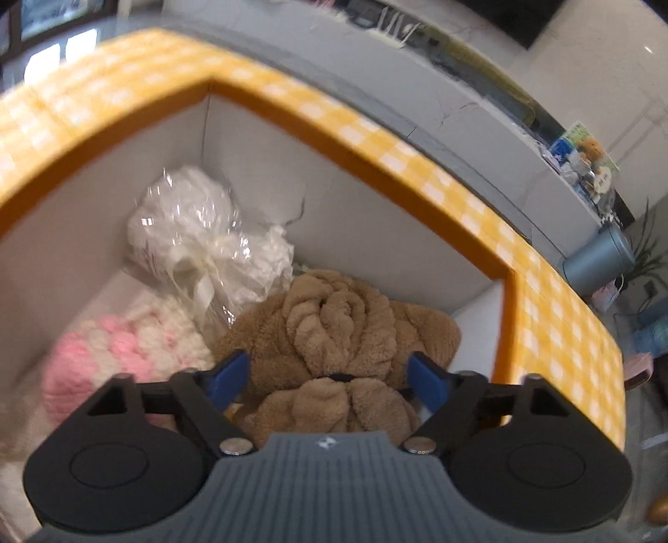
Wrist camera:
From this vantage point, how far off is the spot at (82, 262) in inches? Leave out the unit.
5.6
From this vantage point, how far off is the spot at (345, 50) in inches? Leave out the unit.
49.9
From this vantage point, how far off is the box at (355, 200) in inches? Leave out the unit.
6.4
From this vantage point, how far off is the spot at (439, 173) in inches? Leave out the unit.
15.3
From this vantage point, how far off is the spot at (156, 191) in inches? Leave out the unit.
6.8
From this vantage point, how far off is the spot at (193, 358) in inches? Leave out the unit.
6.3
